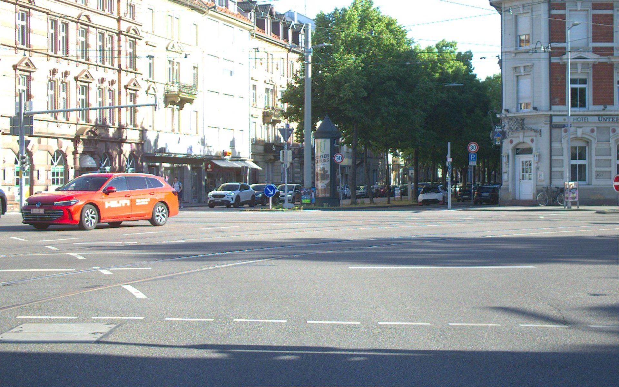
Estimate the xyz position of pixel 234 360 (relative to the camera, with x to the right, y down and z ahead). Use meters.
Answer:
(-0.57, 1.34, 8.74)

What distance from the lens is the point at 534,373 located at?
844 cm

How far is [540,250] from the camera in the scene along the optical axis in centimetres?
2062

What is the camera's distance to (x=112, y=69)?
71.2 m

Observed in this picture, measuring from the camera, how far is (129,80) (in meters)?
73.5

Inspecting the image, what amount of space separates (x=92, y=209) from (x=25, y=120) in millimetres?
32607

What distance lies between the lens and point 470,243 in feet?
74.3

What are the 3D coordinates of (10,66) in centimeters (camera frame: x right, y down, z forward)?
(-1588, -654, 5913)

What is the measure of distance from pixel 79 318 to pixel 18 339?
4.56 ft

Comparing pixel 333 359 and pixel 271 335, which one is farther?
pixel 271 335

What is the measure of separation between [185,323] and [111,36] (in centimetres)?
6295

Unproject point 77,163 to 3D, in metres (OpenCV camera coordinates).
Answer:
(-13.99, -1.57, 67.10)

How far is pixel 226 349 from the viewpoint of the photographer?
9.24 metres

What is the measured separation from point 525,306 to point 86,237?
1448 centimetres

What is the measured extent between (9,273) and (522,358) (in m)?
8.98

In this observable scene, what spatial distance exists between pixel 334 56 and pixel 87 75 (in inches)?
602

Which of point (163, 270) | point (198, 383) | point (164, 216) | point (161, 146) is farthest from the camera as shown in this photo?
point (161, 146)

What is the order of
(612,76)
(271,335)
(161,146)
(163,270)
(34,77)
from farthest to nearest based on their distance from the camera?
(161,146) → (34,77) → (612,76) → (163,270) → (271,335)

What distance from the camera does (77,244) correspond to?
2218 cm

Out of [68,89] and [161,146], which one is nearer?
[68,89]

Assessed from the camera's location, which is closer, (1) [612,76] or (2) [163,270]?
(2) [163,270]

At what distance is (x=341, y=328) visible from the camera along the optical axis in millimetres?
10591

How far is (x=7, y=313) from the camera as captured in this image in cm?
1133
